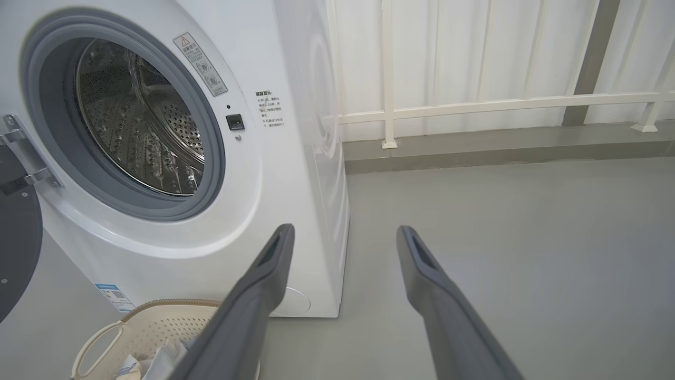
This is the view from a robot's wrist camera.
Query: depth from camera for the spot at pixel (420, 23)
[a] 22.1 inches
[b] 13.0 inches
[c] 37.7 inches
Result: c
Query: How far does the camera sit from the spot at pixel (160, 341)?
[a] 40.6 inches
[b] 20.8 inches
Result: b
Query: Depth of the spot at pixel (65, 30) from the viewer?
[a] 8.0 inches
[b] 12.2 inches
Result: b
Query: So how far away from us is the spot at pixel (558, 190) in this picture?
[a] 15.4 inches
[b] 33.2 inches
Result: b
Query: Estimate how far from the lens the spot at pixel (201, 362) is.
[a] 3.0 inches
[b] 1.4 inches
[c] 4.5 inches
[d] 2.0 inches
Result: d
